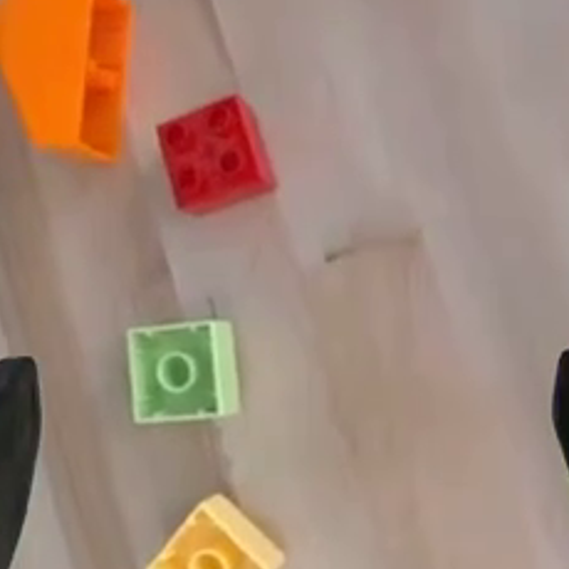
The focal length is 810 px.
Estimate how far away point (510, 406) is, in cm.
25.6
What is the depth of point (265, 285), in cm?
28.5
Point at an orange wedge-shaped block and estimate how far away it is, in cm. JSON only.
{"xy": [50, 30], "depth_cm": 28.7}
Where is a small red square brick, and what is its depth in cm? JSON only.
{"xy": [213, 152], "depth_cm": 27.7}
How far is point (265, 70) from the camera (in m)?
0.293
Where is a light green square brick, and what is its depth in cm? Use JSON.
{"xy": [181, 355], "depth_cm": 27.0}
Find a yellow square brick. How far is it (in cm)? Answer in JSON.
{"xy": [221, 560], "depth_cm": 25.9}
